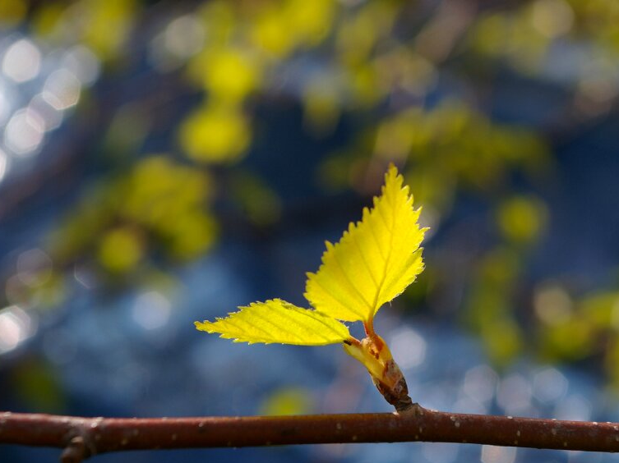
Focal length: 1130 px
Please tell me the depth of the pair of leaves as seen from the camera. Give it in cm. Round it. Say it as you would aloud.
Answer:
twelve centimetres
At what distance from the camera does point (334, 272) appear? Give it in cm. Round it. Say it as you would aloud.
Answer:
twelve centimetres
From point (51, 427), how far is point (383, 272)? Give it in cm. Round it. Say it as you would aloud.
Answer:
four centimetres
